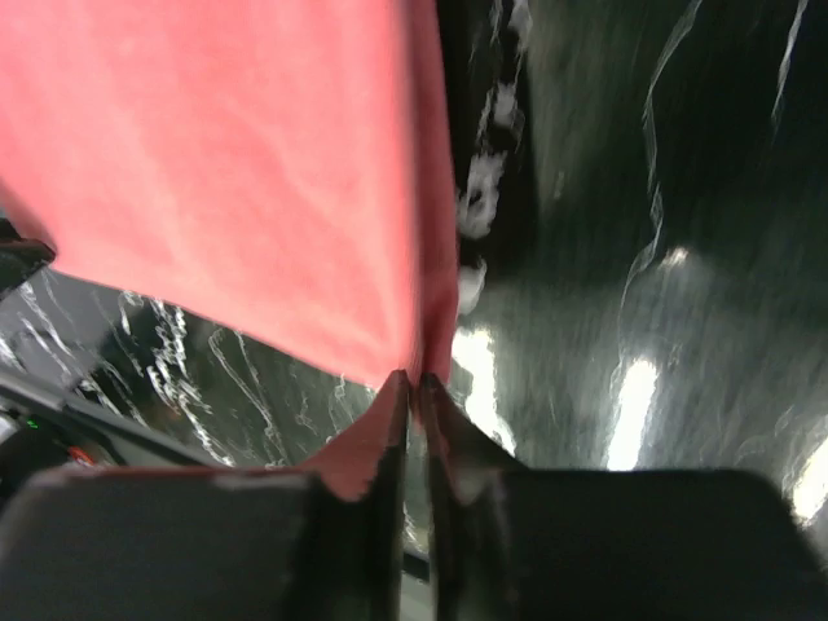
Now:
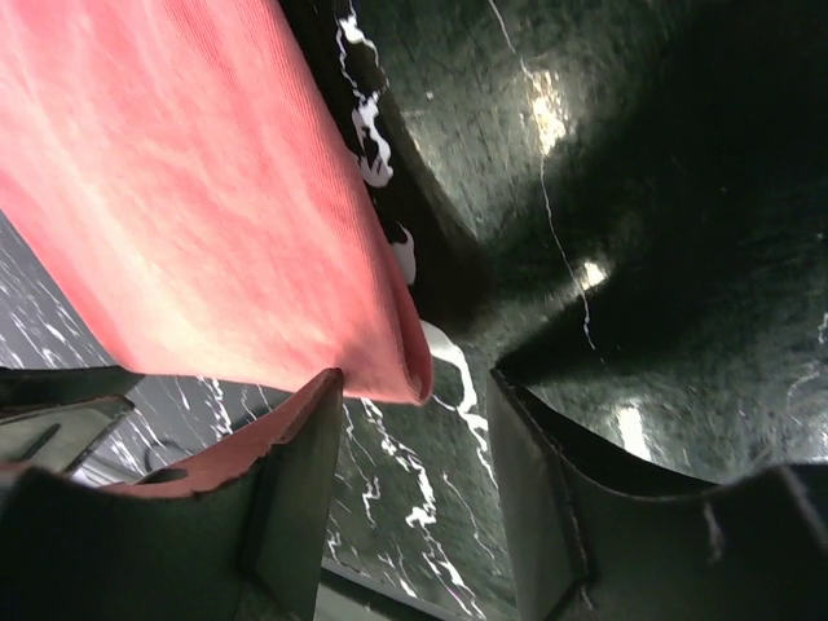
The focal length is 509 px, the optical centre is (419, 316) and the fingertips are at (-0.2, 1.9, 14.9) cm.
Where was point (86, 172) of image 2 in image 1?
[128, 99]
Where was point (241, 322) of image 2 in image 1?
[279, 299]
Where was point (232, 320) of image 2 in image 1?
[269, 293]
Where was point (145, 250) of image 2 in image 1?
[183, 198]
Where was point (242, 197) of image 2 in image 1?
[321, 192]
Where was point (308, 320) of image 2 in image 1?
[356, 323]
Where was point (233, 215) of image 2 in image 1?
[306, 202]
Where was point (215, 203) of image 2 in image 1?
[289, 184]
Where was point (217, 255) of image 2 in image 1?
[275, 231]
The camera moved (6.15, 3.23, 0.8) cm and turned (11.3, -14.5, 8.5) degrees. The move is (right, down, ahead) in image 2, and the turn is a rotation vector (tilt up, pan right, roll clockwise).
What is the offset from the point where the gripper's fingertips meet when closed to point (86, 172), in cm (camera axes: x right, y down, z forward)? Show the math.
In image 1: (128, 99)
Lens distortion: small
Without the rotation = (128, 99) rotated by (-11.3, 14.5, -8.5) degrees = (273, 254)
Disparity in x = 273 − 86 = 187 px
Pixels from centre = 273 − 419 = -146 px
Depth = (focal length × move right − pixels from centre × move ahead) / disparity = (509 × 6.15 − (-146) × 0.8) / 187 = (3130.35 − (-116.8)) / 187 = 3247.15 / 187 = 17.4 cm
Right of the camera ≈ -11.6 cm
Down from the camera ≈ -5.0 cm
Offset = (right, down, depth) − fingertips = (-11.6, -5.0, 17.4) − (-0.2, 1.9, 14.9) = (-11.4, -6.9, 2.5) cm
Between the fingers? no
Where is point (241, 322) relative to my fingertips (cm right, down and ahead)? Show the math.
In image 1: (279, 299)
Lens distortion: small
Without the rotation = (279, 299) rotated by (-11.3, 14.5, -8.5) degrees = (416, 410)
Disparity in x = 416 − 241 = 175 px
Pixels from centre = 416 − 419 = -3 px
Depth = (focal length × move right − pixels from centre × move ahead) / disparity = (509 × 6.15 − (-3) × 0.8) / 175 = (3130.35 − (-2.4)) / 175 = 3132.75 / 175 = 17.9 cm
Right of the camera = (x − centre x) × depth / focal length = (241 − 419) × 17.9 / 509 = -6.3 cm
Down from the camera = (y − centre y) × depth / focal length = (322 − 316) × 17.9 / 509 = 0.2 cm
Offset = (right, down, depth) − fingertips = (-6.3, 0.2, 17.9) − (-0.2, 1.9, 14.9) = (-6.1, -1.7, 3.0) cm
Between the fingers? no
